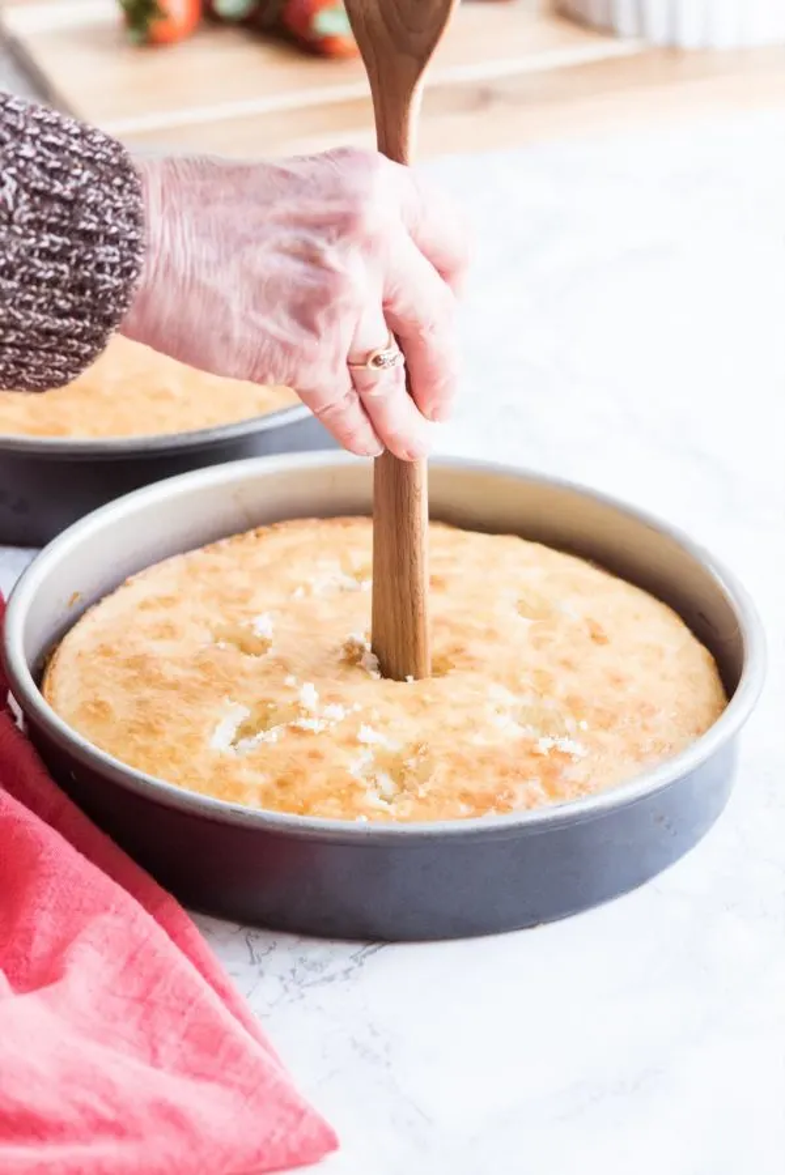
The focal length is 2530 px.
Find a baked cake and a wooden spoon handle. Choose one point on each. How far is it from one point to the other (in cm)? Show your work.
Baked cake: at (353, 733), depth ≈ 77.4 cm
Wooden spoon handle: at (399, 503), depth ≈ 78.6 cm
Offset across the image ≈ 7.2 cm
Depth offset = 78.6 - 77.4 = 1.2 cm
Distance = √(offset across the image² + depth offset²) = √(7.2² + 1.2²) = 7.3 cm
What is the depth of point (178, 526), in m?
0.891
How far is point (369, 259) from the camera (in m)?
0.728
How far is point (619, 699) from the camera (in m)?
0.795
